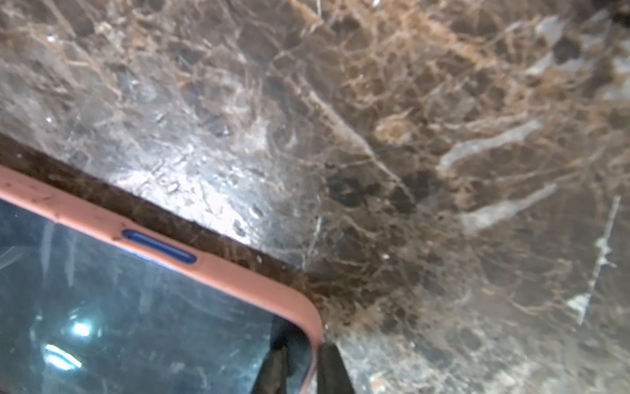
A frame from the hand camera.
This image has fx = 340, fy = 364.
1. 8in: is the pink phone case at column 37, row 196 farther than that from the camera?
no
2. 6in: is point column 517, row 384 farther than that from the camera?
no
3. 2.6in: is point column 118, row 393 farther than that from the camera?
yes
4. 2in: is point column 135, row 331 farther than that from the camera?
yes
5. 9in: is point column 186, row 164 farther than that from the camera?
no
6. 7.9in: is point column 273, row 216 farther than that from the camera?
no
